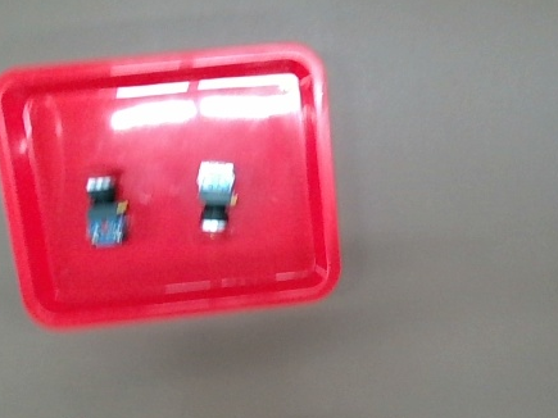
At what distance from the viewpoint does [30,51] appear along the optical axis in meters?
0.507

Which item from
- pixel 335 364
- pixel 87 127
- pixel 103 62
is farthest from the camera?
pixel 335 364

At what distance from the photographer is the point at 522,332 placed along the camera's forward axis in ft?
1.885

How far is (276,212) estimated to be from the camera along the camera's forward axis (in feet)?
1.773

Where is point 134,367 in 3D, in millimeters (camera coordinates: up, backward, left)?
(-178, -542, 163)

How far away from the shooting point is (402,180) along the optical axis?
0.548 m

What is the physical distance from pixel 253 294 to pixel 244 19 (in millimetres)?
284

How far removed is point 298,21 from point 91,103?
0.228 meters

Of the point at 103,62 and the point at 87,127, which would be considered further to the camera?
the point at 87,127

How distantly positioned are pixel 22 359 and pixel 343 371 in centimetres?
36.0

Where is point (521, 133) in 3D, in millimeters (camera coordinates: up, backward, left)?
(81, -554, -265)

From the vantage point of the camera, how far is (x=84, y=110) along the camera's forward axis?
51.5cm

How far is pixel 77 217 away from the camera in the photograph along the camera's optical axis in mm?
524

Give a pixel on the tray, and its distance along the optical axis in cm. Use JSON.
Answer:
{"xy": [163, 287], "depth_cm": 53.8}

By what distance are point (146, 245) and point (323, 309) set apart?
20.8cm

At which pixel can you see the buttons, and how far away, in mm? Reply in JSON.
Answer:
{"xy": [108, 213], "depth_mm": 494}

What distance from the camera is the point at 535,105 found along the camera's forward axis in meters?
0.552

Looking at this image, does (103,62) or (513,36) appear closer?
(103,62)

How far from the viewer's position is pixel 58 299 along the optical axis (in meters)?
0.527
